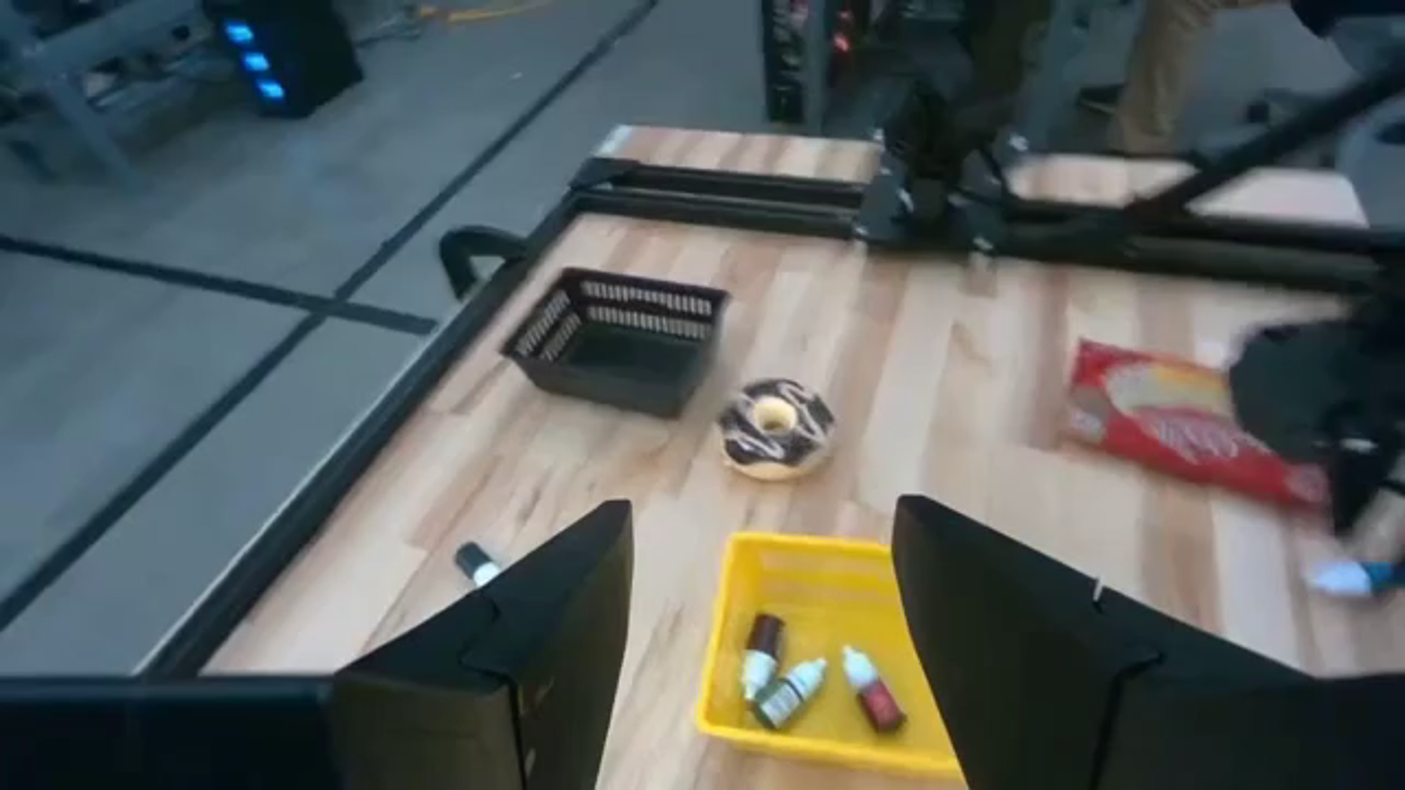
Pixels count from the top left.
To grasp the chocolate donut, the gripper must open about 3.0 inches.
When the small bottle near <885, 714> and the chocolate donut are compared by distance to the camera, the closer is the small bottle.
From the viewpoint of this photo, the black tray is 24.4 inches away.
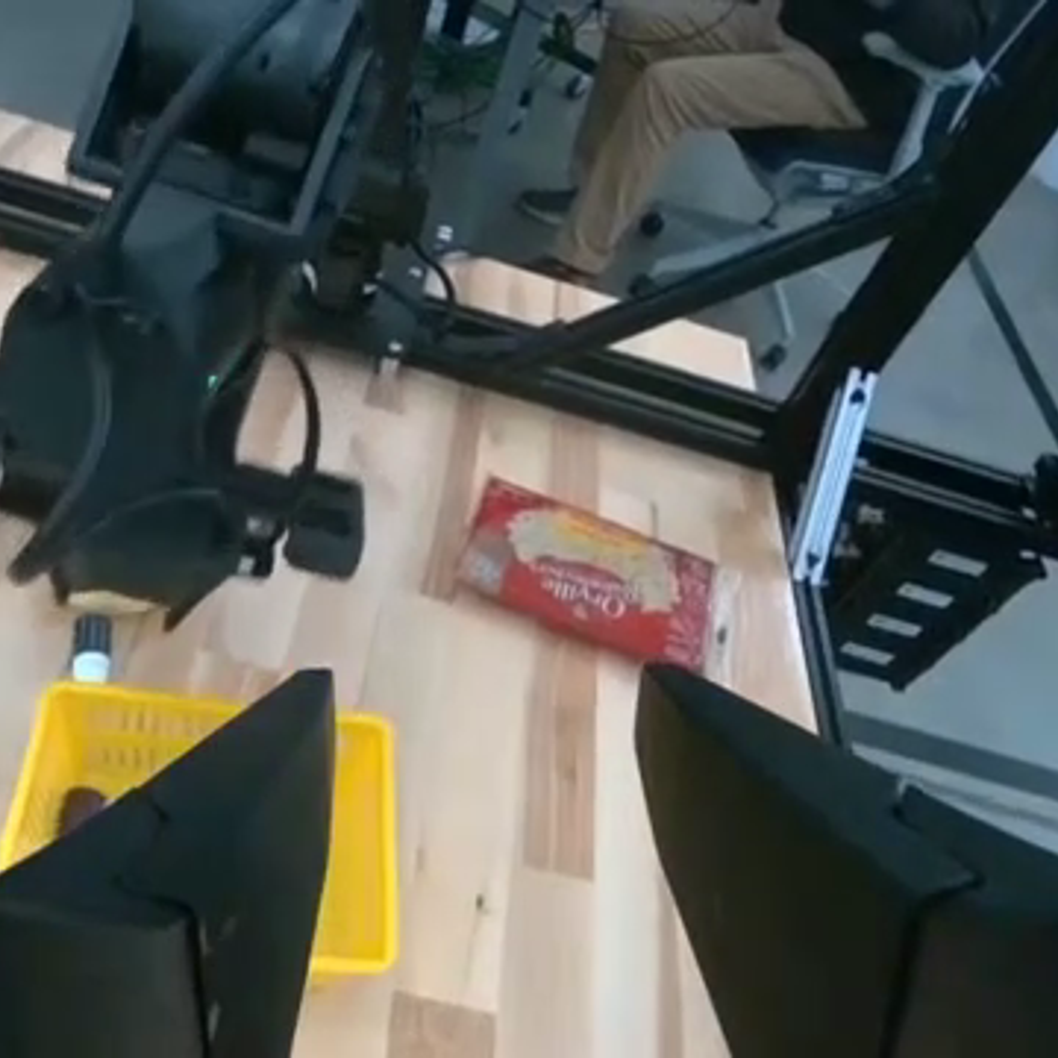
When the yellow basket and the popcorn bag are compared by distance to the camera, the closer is the yellow basket.
